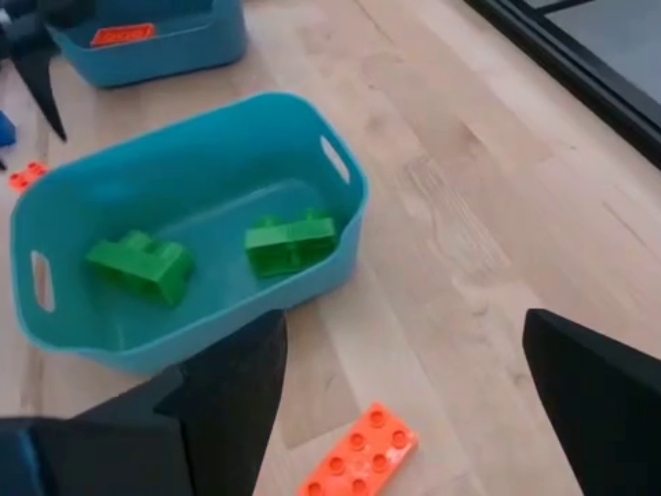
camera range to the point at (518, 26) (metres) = 0.459
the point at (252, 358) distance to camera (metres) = 0.082
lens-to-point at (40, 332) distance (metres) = 0.244
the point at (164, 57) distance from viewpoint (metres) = 0.471
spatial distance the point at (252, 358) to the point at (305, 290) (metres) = 0.206
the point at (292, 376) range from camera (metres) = 0.285
